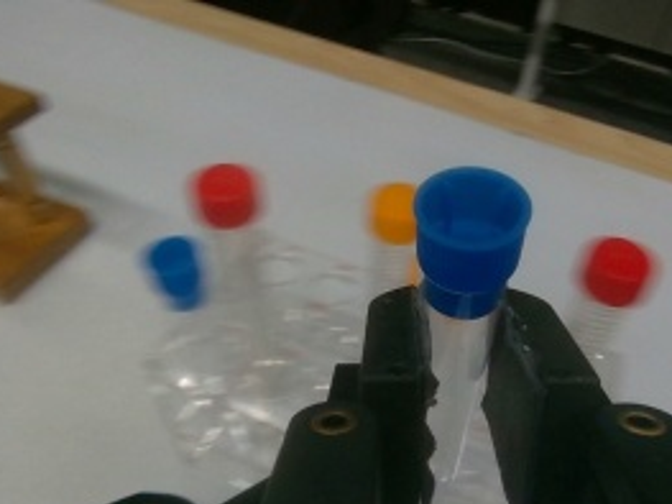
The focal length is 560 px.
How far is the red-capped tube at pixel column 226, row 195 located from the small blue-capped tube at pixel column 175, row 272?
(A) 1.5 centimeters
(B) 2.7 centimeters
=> (B) 2.7 centimeters
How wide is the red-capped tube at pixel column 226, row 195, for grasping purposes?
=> 1.9 centimeters
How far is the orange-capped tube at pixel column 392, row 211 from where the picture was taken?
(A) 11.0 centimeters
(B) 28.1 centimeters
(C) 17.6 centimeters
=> (C) 17.6 centimeters
